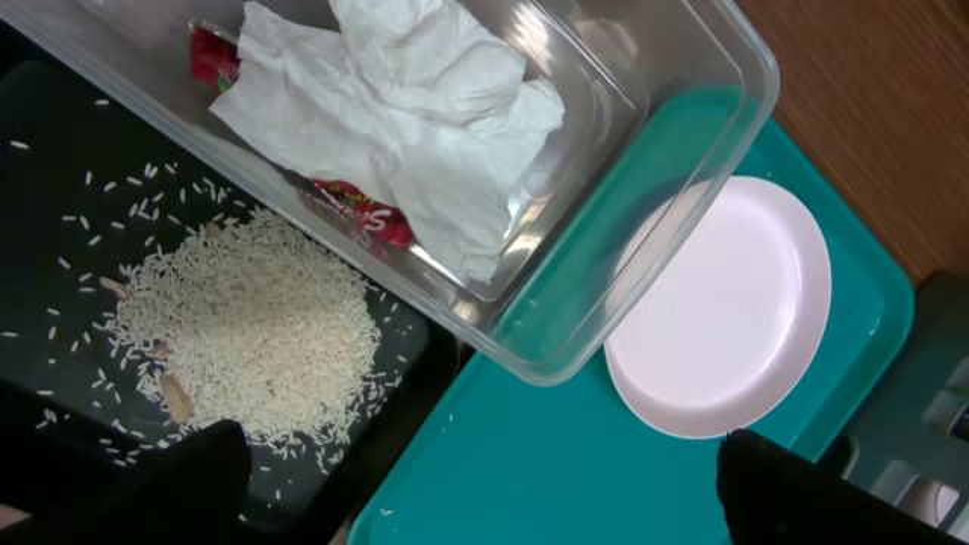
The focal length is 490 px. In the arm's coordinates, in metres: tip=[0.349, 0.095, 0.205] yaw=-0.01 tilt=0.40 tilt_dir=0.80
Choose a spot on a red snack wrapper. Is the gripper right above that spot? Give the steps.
Red snack wrapper: pixel (361, 208)
Spot straight below the gripper: (404, 305)
Gap right in the image ≈ -0.014 m
Gap up in the image ≈ 0.039 m
Image right, in the arm's axes = (cos(yaw), sin(yaw)) = (cos(-0.01), sin(-0.01)) = (1.000, -0.010)
Image up, in the arm's axes = (-sin(yaw), cos(yaw)) = (0.010, 1.000)
Move = gap right × image right + gap up × image up = -0.014 × (1.000, -0.010) + 0.039 × (0.010, 1.000) = (-0.014, 0.039) m
New position = tip + move = (0.349, 0.095) + (-0.014, 0.039) = (0.335, 0.134) m
Length of the move = √((-0.014)² + 0.039²) = 0.041 m
Lined up (within 0.02 m)? 0.041 ≥ 0.02, so no
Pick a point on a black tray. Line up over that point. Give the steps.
Black tray: pixel (91, 197)
Spot straight below the gripper: (404, 305)
Gap right in the image ≈ -0.145 m
Gap up in the image ≈ 0.043 m
Image right, in the arm's axes = (cos(yaw), sin(yaw)) = (cos(-0.01), sin(-0.01)) = (1.000, -0.010)
Image up, in the arm's axes = (-sin(yaw), cos(yaw)) = (0.010, 1.000)
Move = gap right × image right + gap up × image up = -0.145 × (1.000, -0.010) + 0.043 × (0.010, 1.000) = (-0.145, 0.044) m
New position = tip + move = (0.349, 0.095) + (-0.145, 0.044) = (0.204, 0.139) m
Length of the move = √((-0.145)² + 0.044²) = 0.152 m
Lined up before moving (within 0.02 m)? 0.152 ≥ 0.02, so no
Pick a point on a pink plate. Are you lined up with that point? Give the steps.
Pink plate: pixel (724, 309)
Spot straight below the gripper: (404, 305)
Gap right in the image ≈ 0.242 m
Gap up in the image ≈ -0.036 m
Image right, in the arm's axes = (cos(yaw), sin(yaw)) = (cos(-0.01), sin(-0.01)) = (1.000, -0.010)
Image up, in the arm's axes = (-sin(yaw), cos(yaw)) = (0.010, 1.000)
Move = gap right × image right + gap up × image up = 0.242 × (1.000, -0.010) + (-0.036) × (0.010, 1.000) = (0.242, -0.038) m
New position = tip + move = (0.349, 0.095) + (0.242, -0.038) = (0.591, 0.057) m
Length of the move = √(0.242² + (-0.038)²) = 0.245 m
Lined up (within 0.02 m)? 0.245 ≥ 0.02, so no
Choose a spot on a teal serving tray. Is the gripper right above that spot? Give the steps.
Teal serving tray: pixel (607, 470)
Spot straight below the gripper: (404, 305)
Gap right in the image ≈ 0.159 m
Gap up in the image ≈ -0.155 m
Image right, in the arm's axes = (cos(yaw), sin(yaw)) = (cos(-0.01), sin(-0.01)) = (1.000, -0.010)
Image up, in the arm's axes = (-sin(yaw), cos(yaw)) = (0.010, 1.000)
Move = gap right × image right + gap up × image up = 0.159 × (1.000, -0.010) + (-0.155) × (0.010, 1.000) = (0.157, -0.157) m
New position = tip + move = (0.349, 0.095) + (0.157, -0.157) = (0.506, -0.062) m
Length of the move = √(0.157² + (-0.157)²) = 0.222 m
Lined up (within 0.02 m)? 0.222 ≥ 0.02, so no
